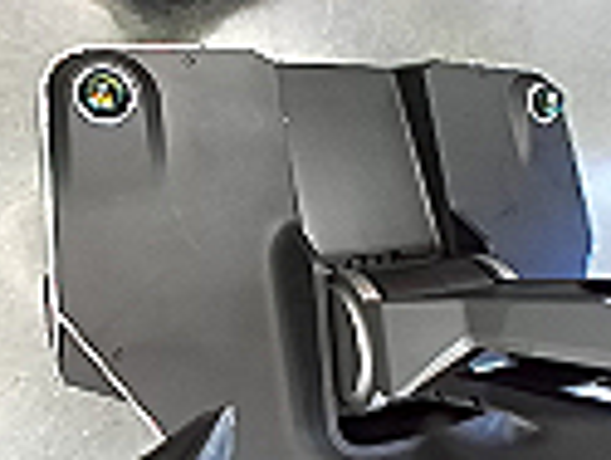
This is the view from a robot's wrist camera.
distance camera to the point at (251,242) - 0.434 metres
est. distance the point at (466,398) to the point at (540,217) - 0.364 metres
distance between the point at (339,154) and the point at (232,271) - 0.207 metres
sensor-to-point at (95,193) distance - 0.397 metres
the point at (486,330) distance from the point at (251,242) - 0.234 metres
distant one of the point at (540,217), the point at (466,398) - the point at (540,217)
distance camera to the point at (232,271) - 0.422 metres
